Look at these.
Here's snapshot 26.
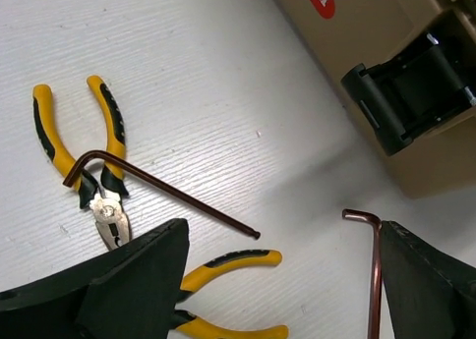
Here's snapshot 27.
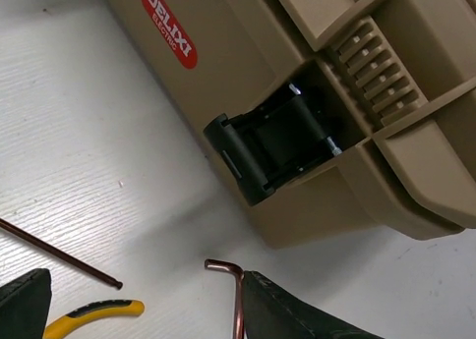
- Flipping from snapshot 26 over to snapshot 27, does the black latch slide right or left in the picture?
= left
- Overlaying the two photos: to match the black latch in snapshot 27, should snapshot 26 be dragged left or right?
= left
